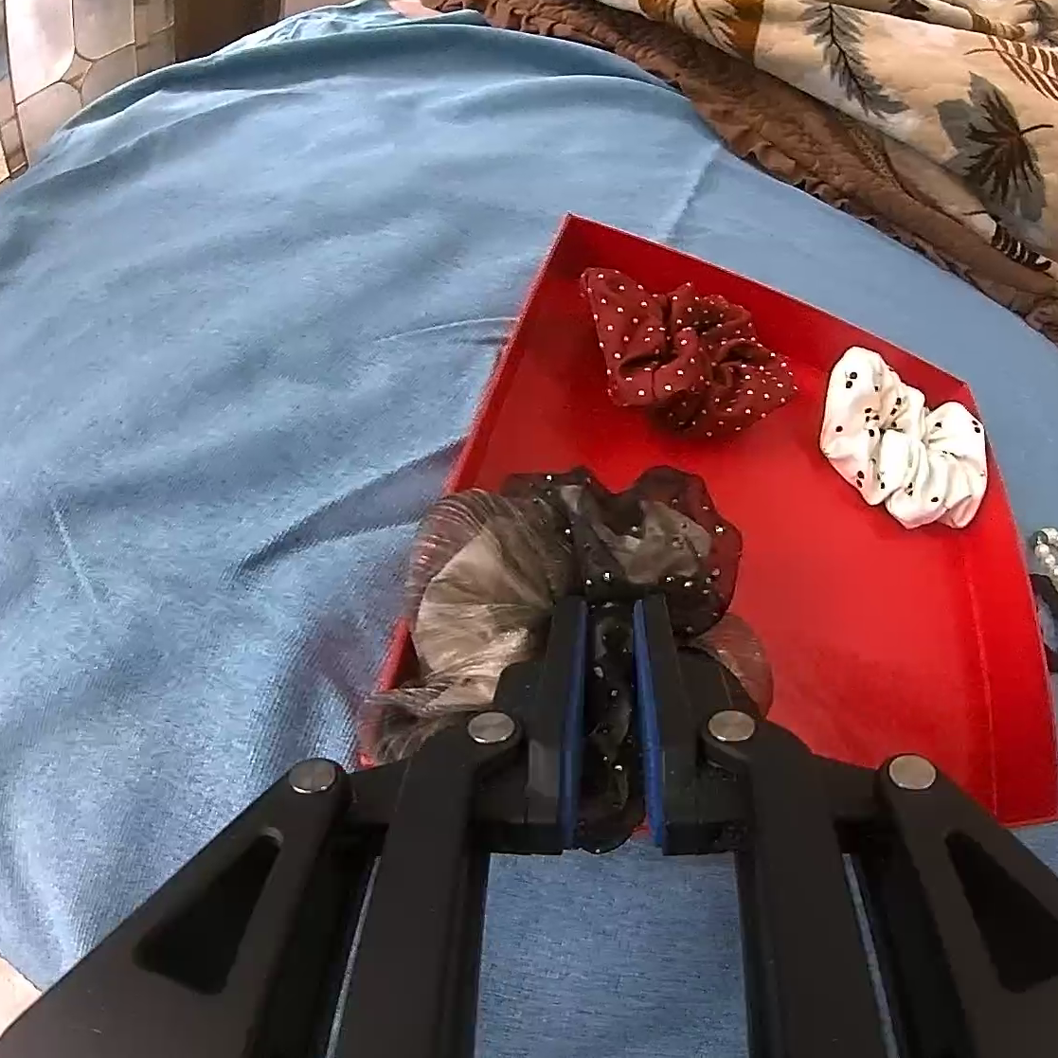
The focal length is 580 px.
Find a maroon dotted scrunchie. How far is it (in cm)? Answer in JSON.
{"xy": [684, 358], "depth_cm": 19.9}
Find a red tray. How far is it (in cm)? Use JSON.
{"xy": [902, 680], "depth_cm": 19.5}
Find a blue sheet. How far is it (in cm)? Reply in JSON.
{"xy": [191, 396], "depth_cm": 17.3}
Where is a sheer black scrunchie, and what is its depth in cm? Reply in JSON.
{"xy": [580, 547], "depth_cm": 12.2}
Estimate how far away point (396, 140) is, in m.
0.316
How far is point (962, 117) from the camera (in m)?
0.369
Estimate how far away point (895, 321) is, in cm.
36.7
